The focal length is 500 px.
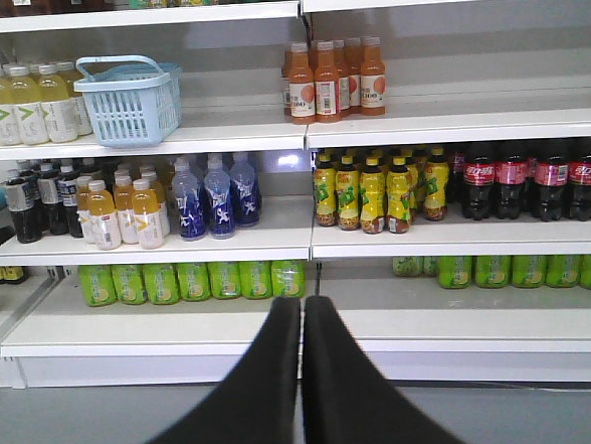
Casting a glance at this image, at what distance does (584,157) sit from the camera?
3.680 feet

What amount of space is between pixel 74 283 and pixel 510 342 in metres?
1.36

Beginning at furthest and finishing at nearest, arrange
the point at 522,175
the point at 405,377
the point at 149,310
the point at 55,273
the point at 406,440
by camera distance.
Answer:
the point at 55,273, the point at 149,310, the point at 405,377, the point at 522,175, the point at 406,440

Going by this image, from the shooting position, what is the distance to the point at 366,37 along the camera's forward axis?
1.28 metres

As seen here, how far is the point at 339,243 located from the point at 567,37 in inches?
34.25

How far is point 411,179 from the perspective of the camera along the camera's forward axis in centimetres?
116.7

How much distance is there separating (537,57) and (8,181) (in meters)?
1.51

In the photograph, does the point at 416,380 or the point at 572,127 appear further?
the point at 416,380

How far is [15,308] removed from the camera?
1592 mm

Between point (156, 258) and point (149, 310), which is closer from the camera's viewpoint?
point (156, 258)

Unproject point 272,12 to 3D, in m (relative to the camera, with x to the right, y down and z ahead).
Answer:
(-0.049, -0.451, 1.062)

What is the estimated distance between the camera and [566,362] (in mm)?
1223

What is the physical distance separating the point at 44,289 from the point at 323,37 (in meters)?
1.23

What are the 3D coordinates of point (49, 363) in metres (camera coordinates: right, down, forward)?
(-0.708, 0.408, 1.460)

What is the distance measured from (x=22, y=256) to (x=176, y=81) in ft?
2.09

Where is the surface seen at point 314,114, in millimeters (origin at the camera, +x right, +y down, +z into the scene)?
(48, -280, 1282)

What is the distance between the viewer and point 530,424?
1.18 m

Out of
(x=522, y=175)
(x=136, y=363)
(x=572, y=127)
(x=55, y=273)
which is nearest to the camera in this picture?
(x=572, y=127)

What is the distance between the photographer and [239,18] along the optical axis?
3.541ft

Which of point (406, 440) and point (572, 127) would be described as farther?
point (572, 127)

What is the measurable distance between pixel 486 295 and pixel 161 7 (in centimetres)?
108.4

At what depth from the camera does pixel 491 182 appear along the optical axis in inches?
46.61

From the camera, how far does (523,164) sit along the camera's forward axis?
115.0cm
